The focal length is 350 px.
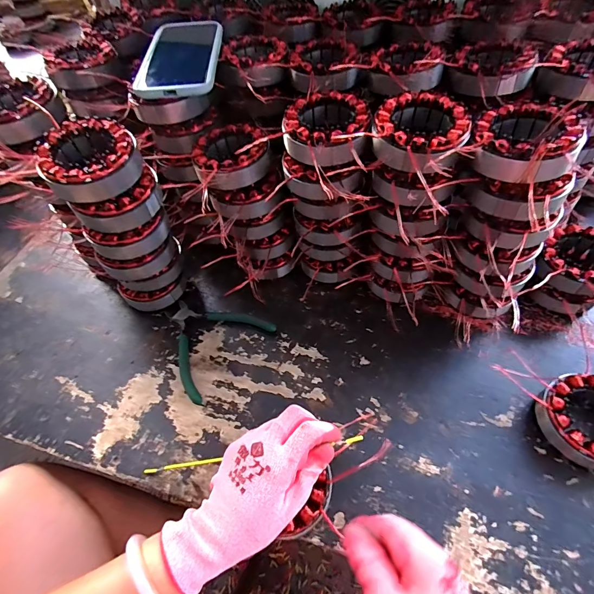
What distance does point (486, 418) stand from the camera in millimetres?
386

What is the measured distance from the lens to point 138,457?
380 mm

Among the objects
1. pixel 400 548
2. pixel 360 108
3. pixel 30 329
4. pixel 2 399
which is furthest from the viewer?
pixel 30 329

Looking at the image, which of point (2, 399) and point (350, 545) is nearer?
point (350, 545)

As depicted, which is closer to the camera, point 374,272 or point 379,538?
point 379,538

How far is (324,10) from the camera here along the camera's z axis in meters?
0.505

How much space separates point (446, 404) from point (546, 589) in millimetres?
166

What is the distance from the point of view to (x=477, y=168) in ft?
1.051

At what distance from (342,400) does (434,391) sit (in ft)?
0.353

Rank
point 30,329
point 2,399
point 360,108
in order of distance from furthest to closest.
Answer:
point 30,329
point 2,399
point 360,108

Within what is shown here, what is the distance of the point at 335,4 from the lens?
51.4 centimetres

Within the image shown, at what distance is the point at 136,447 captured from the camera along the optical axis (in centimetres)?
38.7

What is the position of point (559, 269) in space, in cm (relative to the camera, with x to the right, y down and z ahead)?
(29.9, -3.2, 40.1)

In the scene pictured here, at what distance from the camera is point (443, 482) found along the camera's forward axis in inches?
13.84

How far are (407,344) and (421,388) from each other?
58mm

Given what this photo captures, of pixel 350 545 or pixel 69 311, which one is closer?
pixel 350 545

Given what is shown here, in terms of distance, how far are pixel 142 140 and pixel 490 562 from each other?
0.564 metres

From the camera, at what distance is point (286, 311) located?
1.586ft

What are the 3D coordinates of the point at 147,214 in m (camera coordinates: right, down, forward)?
(-0.155, -0.086, 0.364)

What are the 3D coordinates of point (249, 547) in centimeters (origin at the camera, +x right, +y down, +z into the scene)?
(-3.7, 19.4, 27.2)

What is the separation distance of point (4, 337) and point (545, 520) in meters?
0.671

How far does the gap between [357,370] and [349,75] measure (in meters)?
0.351

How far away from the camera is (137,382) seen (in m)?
0.437
